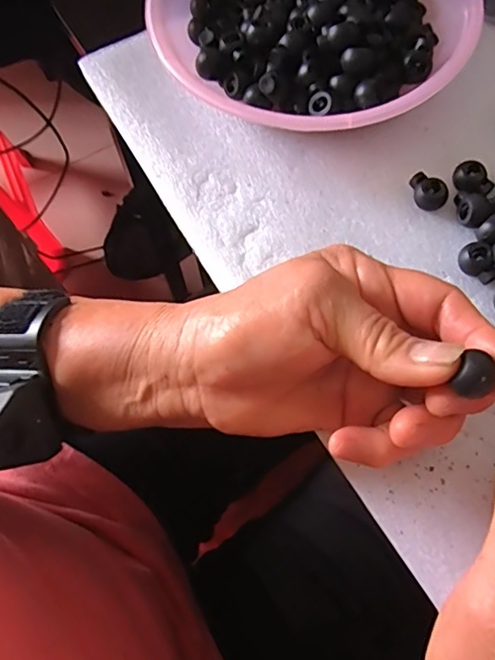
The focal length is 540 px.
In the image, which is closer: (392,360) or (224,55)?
(392,360)

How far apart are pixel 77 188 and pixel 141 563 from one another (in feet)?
3.31

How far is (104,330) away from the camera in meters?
0.24

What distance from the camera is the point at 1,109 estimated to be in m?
1.39

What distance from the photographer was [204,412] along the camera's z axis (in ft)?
0.76

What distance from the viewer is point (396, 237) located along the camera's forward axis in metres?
0.29

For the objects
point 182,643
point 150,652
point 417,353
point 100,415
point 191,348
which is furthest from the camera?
point 182,643

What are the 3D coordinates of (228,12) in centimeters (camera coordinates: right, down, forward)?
(-1.2, -20.4, 34.5)

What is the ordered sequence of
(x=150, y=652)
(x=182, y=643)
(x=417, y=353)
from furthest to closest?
(x=182, y=643)
(x=150, y=652)
(x=417, y=353)

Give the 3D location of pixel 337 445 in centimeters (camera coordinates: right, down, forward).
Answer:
(3.6, 4.6, 21.5)

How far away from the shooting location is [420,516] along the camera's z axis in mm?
240

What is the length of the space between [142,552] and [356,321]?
0.819 ft

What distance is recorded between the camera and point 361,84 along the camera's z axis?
294 mm

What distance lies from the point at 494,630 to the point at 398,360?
0.09 m

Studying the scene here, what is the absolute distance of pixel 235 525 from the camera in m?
0.47

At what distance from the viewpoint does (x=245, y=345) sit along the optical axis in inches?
8.21

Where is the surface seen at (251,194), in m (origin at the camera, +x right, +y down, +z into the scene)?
(0.002, -0.078, 0.309)

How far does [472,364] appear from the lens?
0.19 meters

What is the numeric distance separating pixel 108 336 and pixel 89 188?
1054 mm

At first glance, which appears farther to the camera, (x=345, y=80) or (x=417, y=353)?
(x=345, y=80)

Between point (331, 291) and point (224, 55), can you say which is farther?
point (224, 55)

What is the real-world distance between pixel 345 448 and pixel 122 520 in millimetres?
219

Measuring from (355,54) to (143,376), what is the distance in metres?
0.21
